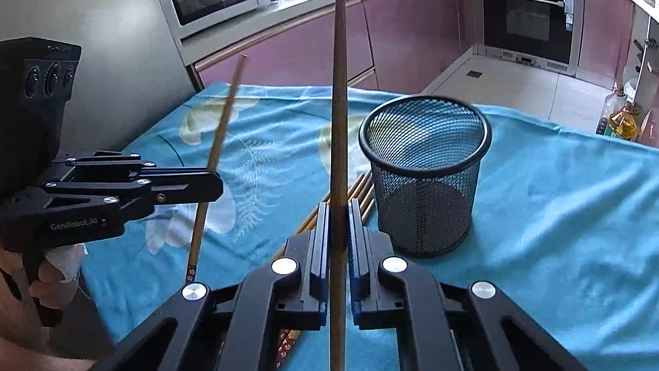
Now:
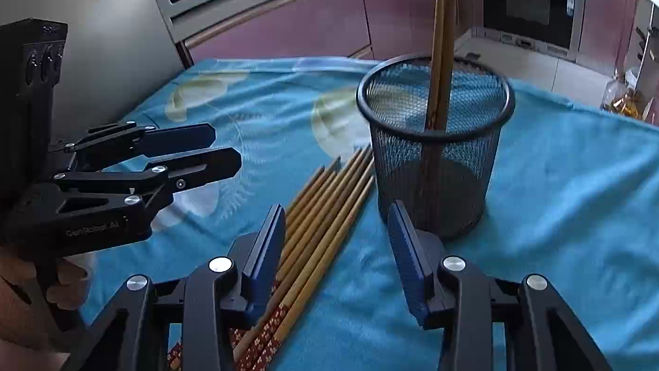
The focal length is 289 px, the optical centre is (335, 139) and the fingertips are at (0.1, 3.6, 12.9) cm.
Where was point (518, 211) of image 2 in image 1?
[502, 228]
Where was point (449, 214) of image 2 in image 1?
[437, 232]
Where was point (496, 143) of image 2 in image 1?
[477, 172]
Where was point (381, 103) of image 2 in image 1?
[382, 133]
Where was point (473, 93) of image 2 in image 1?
[458, 127]
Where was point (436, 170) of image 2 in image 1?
[424, 195]
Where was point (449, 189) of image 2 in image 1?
[436, 211]
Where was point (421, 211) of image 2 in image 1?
[412, 230]
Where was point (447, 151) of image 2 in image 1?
[434, 179]
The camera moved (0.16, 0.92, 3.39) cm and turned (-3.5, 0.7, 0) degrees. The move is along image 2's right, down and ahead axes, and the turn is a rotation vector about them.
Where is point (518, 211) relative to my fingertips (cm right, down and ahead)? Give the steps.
Match in image 1: (502, 228)
Lens distortion: too large to triangulate
Depth by eye ≈ 18.0 cm
Right of the camera ≈ 13.8 cm
Down from the camera ≈ 5.4 cm
Offset = (right, down, depth) - fingertips = (13.8, 5.4, 18.0) - (0.1, 3.6, 12.9) = (13.7, 1.8, 5.1) cm
Between the fingers? no
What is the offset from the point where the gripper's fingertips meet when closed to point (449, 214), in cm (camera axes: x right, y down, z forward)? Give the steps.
Match in image 1: (437, 232)
Lens distortion: small
Corrected for the turn = (437, 232) rotated by (3.5, -0.7, 0) degrees = (431, 213)
Shift in x = 431 - 449 = -18 px
Pixels from centre = 431 - 335 = 96 px
Depth = (focal length · move right - pixels from centre · move ahead) / shift = (289 · 0.16 - 96 · 3.39) / (-18) = (46.24 - 325.44) / (-18) = -279.2 / (-18) = 15.5 cm
Right of the camera ≈ 6.7 cm
Down from the camera ≈ 4.3 cm
Offset = (right, down, depth) - fingertips = (6.7, 4.3, 15.5) - (0.1, 3.6, 12.9) = (6.6, 0.7, 2.6) cm
Between the fingers? no
